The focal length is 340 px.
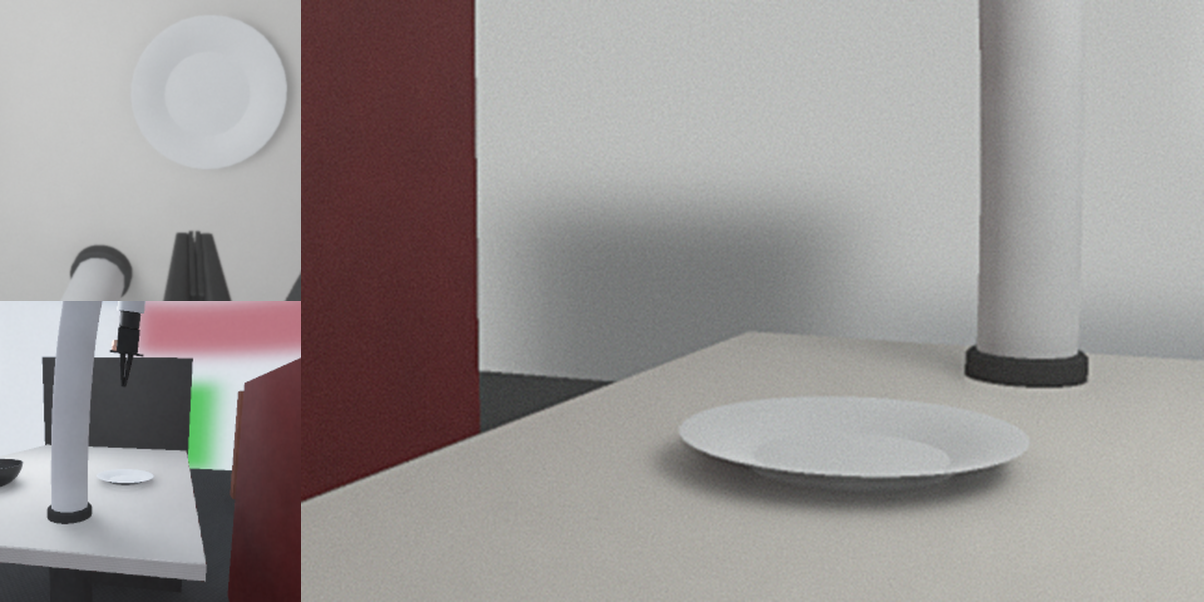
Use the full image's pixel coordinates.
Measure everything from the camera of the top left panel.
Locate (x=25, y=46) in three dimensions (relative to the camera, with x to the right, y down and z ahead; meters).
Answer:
(-0.150, -0.126, 0.416)

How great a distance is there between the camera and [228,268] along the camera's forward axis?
0.484 meters

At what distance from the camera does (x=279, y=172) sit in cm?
42.5

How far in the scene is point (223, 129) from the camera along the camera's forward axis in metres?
0.412

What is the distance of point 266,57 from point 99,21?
0.195 m

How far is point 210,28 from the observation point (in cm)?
36.6

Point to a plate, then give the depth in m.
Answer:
(208, 92), 0.399 m

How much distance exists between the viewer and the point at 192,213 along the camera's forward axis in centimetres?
46.2

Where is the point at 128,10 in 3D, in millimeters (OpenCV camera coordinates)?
(-25, -160, 385)

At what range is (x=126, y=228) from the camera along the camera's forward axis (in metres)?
0.485

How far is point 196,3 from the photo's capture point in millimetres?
372

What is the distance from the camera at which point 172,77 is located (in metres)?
0.399
